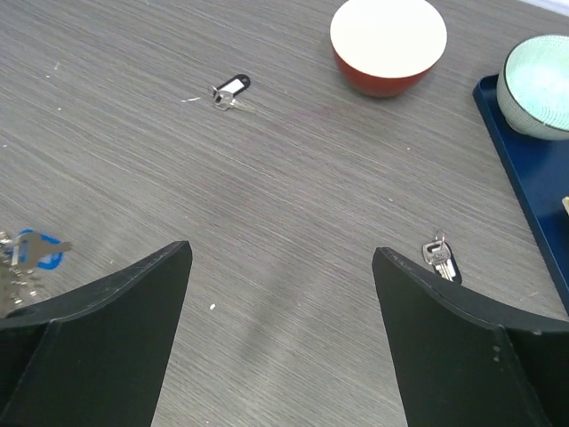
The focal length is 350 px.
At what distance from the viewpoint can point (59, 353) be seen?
0.215ft

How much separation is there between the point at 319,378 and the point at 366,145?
237 mm

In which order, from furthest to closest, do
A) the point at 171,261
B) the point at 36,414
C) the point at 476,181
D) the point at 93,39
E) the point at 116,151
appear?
1. the point at 93,39
2. the point at 116,151
3. the point at 476,181
4. the point at 171,261
5. the point at 36,414

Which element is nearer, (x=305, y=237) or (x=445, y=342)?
(x=445, y=342)

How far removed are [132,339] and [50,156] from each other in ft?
1.246

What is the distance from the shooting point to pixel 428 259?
1.085 ft

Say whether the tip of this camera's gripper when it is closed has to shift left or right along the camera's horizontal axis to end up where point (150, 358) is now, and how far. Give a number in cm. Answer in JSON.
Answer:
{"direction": "left", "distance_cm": 4.0}

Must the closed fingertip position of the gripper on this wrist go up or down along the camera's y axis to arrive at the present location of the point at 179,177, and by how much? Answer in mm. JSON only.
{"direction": "up", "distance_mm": 56}

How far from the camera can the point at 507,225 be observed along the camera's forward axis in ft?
1.114

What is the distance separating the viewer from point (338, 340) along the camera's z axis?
1.021ft

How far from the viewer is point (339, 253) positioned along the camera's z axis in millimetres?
338

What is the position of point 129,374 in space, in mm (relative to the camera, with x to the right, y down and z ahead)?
(-43, 45, 95)

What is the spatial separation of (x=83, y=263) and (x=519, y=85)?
47.8cm

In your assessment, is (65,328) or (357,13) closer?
(65,328)

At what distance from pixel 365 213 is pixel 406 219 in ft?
0.133

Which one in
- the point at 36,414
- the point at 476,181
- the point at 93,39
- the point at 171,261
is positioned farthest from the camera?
the point at 93,39

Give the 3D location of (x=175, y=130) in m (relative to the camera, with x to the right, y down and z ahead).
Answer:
(-0.125, -0.094, 0.393)

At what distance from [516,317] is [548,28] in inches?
19.82

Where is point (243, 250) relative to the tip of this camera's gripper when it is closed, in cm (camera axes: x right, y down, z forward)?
(-3.9, 1.9, 19.3)

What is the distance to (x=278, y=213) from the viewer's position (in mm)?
354

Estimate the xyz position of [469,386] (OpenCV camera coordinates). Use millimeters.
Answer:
(39, 37, 73)

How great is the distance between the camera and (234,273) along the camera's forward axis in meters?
0.335

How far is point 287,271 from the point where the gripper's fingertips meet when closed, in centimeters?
18.9

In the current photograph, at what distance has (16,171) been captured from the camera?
1.259ft

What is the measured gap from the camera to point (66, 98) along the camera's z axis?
16.32 inches

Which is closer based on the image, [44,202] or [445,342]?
[445,342]

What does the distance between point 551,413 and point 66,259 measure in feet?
1.290
